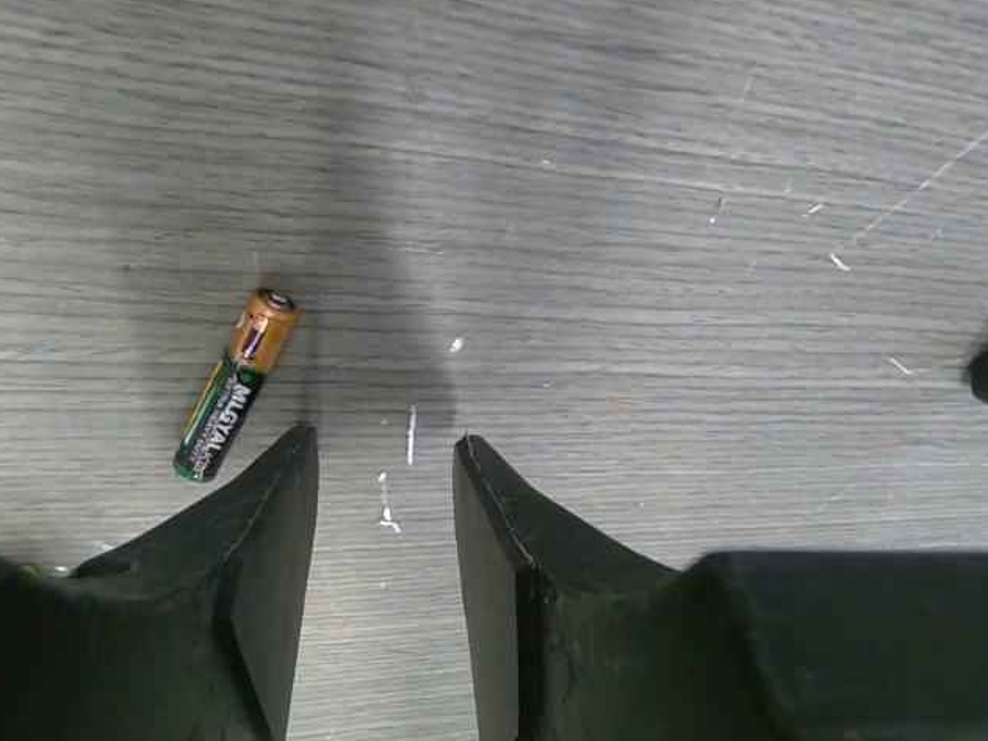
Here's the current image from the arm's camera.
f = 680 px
the battery lateral offset relative to the gripper: Left by 1.2 inches.
camera-to-battery distance: 5.4 inches.
